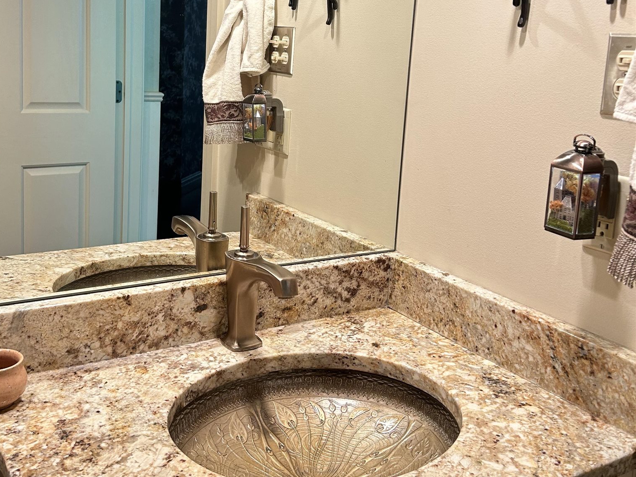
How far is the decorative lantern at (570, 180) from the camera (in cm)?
104.8
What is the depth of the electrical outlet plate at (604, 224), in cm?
106.2
